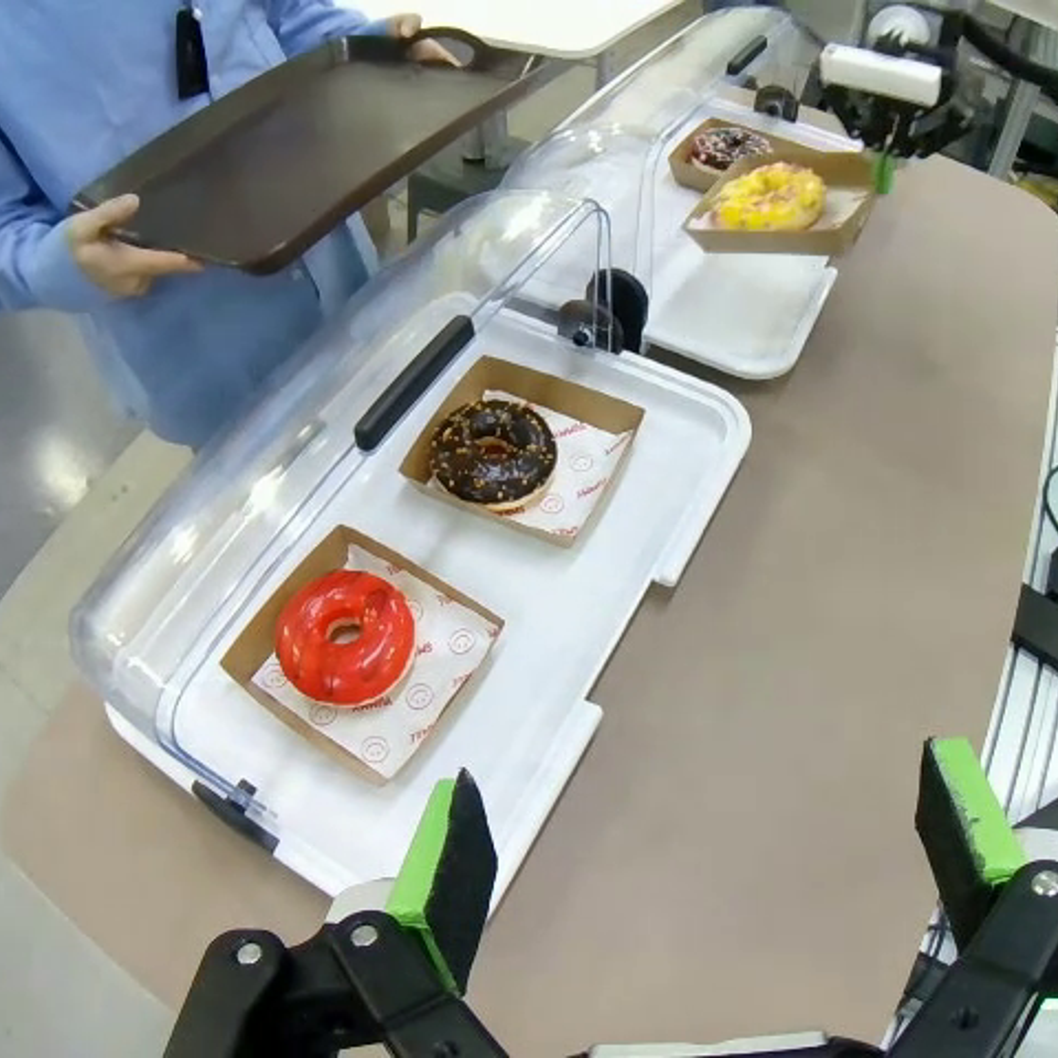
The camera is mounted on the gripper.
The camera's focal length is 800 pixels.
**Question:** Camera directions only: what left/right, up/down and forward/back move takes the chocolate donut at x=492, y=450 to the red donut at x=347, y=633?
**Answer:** 8.3 cm to the left, then 12.5 cm down, then 8.1 cm back.

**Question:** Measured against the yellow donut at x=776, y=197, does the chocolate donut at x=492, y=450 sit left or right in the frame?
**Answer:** Left.

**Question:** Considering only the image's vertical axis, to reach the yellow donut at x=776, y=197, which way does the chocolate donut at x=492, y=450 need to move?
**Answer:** Up.

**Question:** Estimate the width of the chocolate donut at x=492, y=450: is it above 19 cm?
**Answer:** No.

